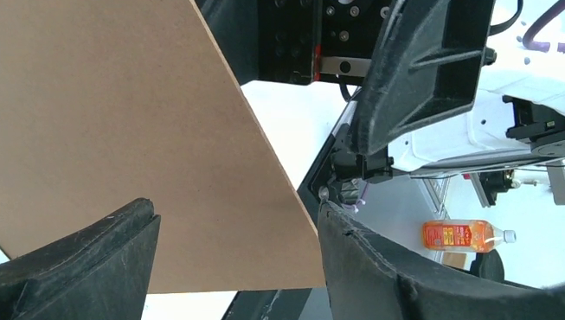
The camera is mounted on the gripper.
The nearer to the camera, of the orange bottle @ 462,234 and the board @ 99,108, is the board.
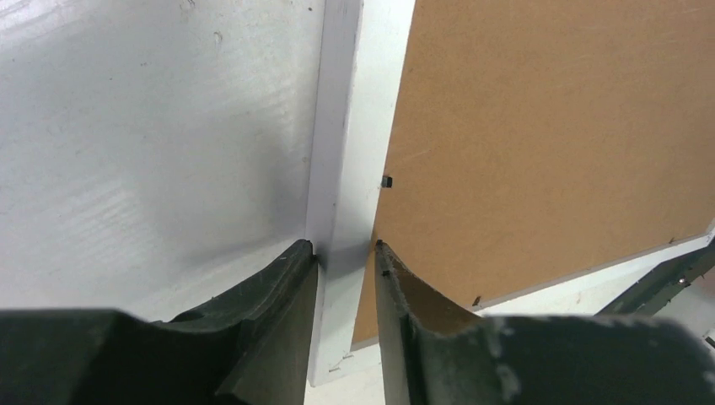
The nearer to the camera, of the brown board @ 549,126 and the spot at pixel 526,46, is the spot at pixel 526,46.
